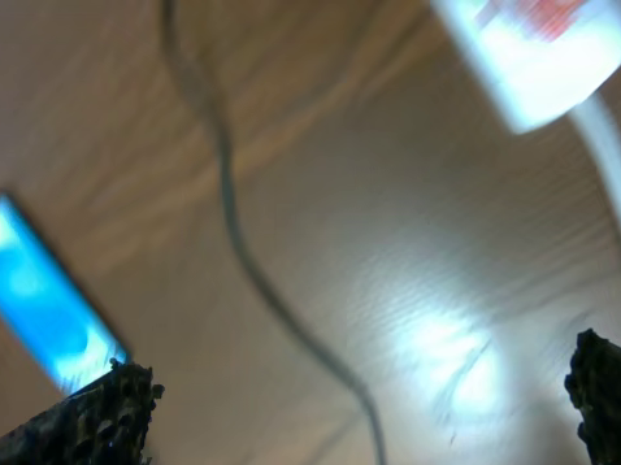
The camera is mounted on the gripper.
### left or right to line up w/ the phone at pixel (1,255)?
Left

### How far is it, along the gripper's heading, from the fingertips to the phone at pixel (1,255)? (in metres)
0.214 m

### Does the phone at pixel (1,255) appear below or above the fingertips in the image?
Above

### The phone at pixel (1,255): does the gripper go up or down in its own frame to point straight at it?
Down

